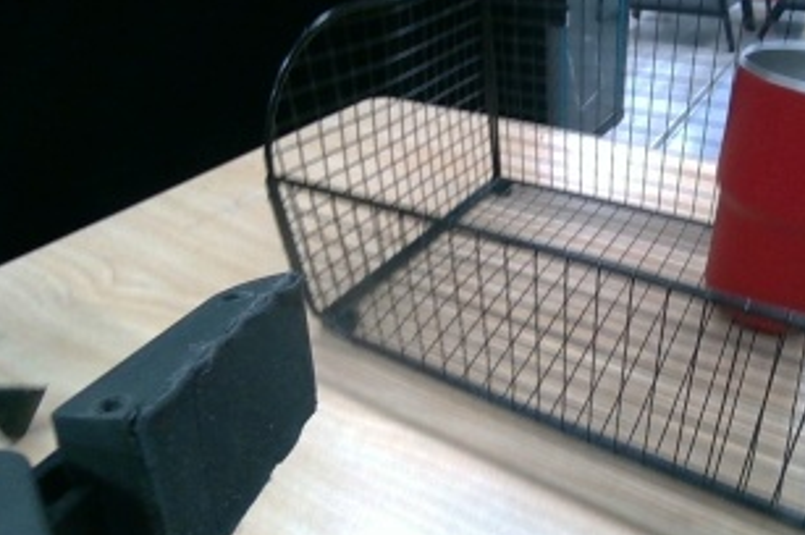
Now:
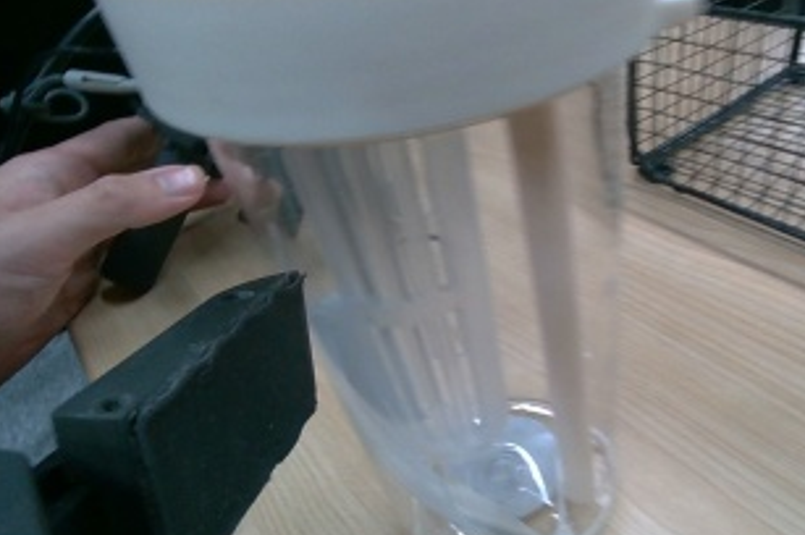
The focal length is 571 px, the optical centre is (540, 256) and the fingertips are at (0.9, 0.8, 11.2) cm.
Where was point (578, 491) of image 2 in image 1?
out of view
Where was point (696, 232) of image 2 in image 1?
[371, 392]
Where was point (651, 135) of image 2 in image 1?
[342, 270]
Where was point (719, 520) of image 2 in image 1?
out of view
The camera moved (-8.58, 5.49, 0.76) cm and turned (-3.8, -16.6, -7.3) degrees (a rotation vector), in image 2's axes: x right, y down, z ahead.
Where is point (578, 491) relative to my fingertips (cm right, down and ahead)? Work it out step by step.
Same point in image 1: out of view, so can't triangulate
Estimated depth ≈ 17.8 cm
Right of the camera = (x - centre x) · depth / focal length = (578 - 540) · 17.8 / 571 = 1.2 cm
Down from the camera = (y - centre y) · depth / focal length = (491 - 256) · 17.8 / 571 = 7.3 cm
From the fingertips = (right, down, depth) - fingertips = (1.2, 7.3, 17.8) - (0.9, 0.8, 11.2) = (0.3, 6.5, 6.6) cm
Would the fingertips close on that exact spot? no
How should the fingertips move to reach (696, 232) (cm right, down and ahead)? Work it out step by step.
Same point in image 1: (371, 392)
Lens distortion: small
Corrected for the turn = (371, 392) rotated by (3.8, 16.6, 7.3) degrees = (529, 336)
Parallax in x = 529 - 696 = -167 px
Pixels from centre = 529 - 540 = -11 px
Depth = (focal length · move right - pixels from centre · move ahead) / parallax = (571 · (-8.58) - (-11) · 0.76) / (-167) = (-4899.18 - (-8.36)) / (-167) = -4890.82 / (-167) = 29.3 cm
Right of the camera = (x - centre x) · depth / focal length = (696 - 540) · 29.3 / 571 = 8.0 cm
Down from the camera = (y - centre y) · depth / focal length = (232 - 256) · 29.3 / 571 = -1.2 cm
From the fingertips = (right, down, depth) - fingertips = (8.0, -1.2, 29.3) - (0.9, 0.8, 11.2) = (7.1, -2.0, 18.1) cm
Would the fingertips close on that exact spot? no
